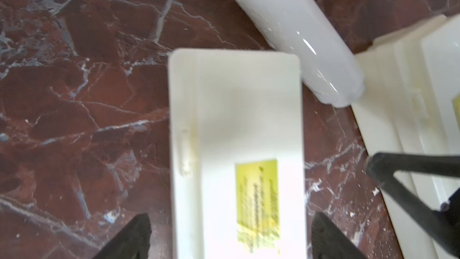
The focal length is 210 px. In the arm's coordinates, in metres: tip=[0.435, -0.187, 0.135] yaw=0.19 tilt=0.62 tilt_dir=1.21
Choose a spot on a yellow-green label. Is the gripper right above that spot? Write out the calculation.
Yellow-green label: at (258, 228)
Going straight down, the gripper lands at: (208, 195)
Gap right in the image ≈ 0.034 m
Gap up in the image ≈ -0.024 m
Image right, in the arm's axes = (cos(yaw), sin(yaw)) = (cos(0.19), sin(0.19)) = (0.982, 0.189)
Image up, in the arm's axes = (-sin(yaw), cos(yaw)) = (-0.189, 0.982)
Move = gap right × image right + gap up × image up = 0.034 × (0.982, 0.189) + (-0.024) × (-0.189, 0.982) = (0.038, -0.017) m
New position = tip + move = (0.435, -0.187) + (0.038, -0.017) = (0.473, -0.204) m
Distance to move = √(0.038² + (-0.017)²) = 0.042 m
Lined up (within 0.02 m)? 0.042 ≥ 0.02, so no
